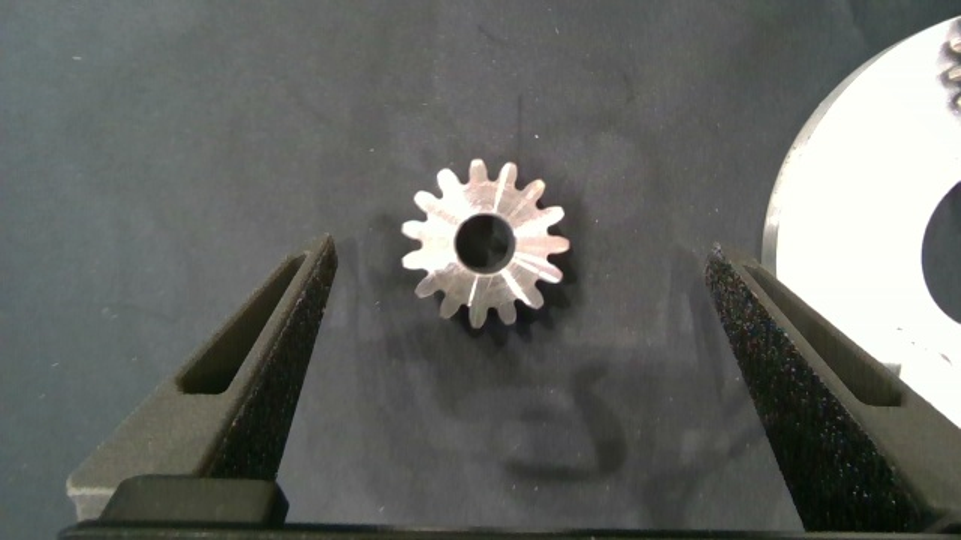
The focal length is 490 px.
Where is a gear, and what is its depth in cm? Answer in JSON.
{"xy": [488, 245], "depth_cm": 14.5}
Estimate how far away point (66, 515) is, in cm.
15.0
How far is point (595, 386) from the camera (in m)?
0.152
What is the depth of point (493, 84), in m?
0.142
